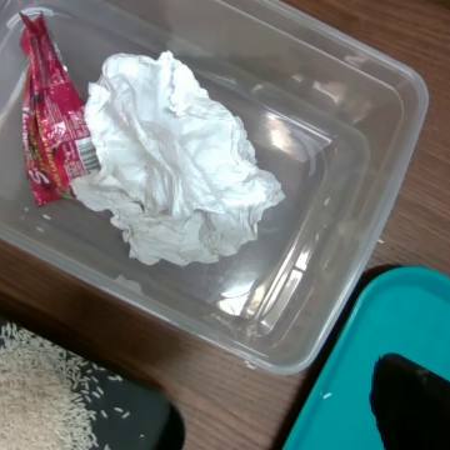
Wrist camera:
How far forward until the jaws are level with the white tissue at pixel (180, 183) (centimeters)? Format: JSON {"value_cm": 20.1}
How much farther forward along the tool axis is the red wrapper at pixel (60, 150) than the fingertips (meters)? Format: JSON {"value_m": 0.220}
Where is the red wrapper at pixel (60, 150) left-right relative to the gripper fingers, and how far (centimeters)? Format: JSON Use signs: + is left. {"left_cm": 8.7}
